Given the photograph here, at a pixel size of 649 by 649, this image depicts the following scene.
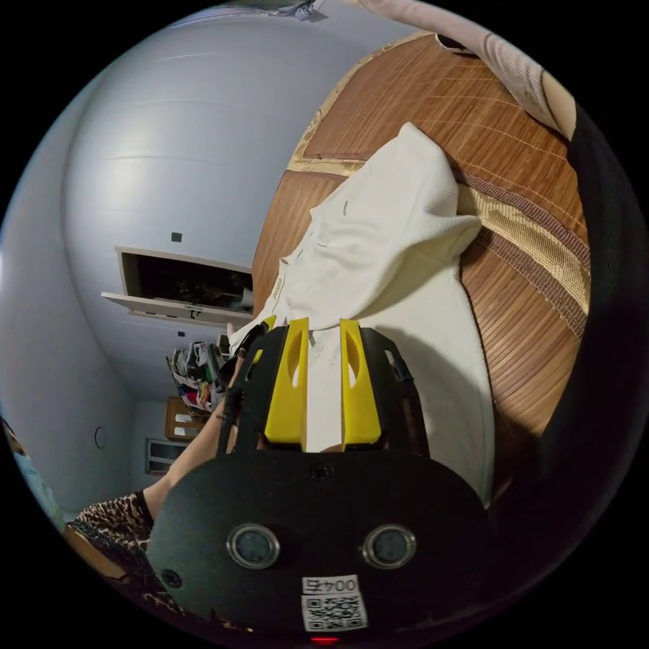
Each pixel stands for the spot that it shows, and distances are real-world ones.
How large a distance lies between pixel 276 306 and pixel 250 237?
158.7cm

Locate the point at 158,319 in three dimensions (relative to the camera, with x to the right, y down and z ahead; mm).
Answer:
(-2664, -149, 2323)

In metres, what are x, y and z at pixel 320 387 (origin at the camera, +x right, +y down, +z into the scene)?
(-0.009, 0.104, 0.330)

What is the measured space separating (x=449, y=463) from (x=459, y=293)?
0.153 m

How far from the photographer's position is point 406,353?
18.6 cm

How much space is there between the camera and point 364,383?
0.260ft

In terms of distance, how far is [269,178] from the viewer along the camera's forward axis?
1351 millimetres

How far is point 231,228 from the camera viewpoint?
5.386 feet

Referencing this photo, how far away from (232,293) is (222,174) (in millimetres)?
2191

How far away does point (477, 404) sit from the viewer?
0.379 ft

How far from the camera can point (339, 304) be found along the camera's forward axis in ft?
1.012

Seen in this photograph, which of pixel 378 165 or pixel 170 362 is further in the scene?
pixel 170 362

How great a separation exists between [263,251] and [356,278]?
1.027 metres

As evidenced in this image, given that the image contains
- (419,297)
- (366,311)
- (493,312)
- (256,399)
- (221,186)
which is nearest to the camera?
(256,399)

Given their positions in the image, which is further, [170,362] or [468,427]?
[170,362]

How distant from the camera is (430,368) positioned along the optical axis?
160mm

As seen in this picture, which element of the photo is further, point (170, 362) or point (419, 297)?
point (170, 362)

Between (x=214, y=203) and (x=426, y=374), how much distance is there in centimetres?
210.7

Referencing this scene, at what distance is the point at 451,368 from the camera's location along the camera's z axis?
0.142 meters

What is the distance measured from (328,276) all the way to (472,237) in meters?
0.257

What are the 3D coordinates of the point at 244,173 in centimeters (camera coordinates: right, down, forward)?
(-72.3, -138.2, 126.0)

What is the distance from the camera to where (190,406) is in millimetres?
3193

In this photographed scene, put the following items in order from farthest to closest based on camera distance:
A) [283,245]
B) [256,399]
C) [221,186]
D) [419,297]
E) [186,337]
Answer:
[186,337]
[221,186]
[283,245]
[419,297]
[256,399]
